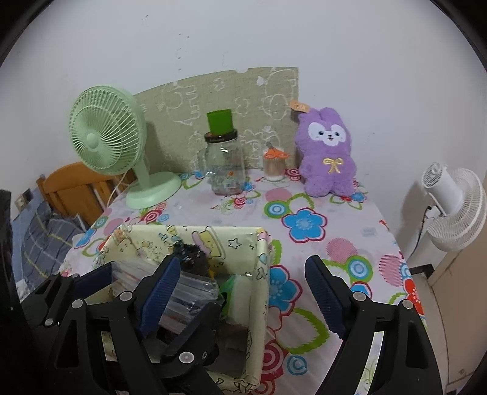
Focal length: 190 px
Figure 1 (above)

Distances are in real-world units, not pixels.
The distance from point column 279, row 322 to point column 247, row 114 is 0.460 m.
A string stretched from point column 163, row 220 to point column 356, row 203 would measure 0.420 m.
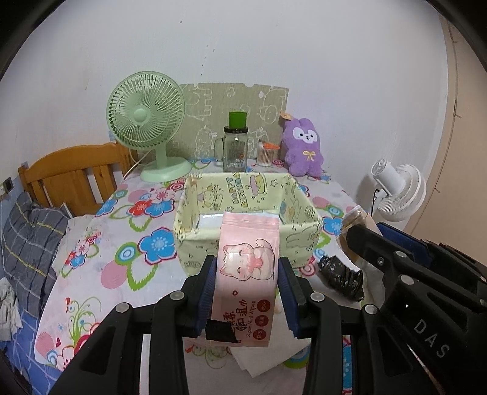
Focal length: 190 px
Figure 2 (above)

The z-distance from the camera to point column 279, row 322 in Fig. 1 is 0.192 m.
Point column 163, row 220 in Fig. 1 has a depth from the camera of 0.383 m.
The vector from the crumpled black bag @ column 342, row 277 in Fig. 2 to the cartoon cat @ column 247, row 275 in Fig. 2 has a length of 0.206 m.
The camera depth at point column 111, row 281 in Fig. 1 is 0.128 m.
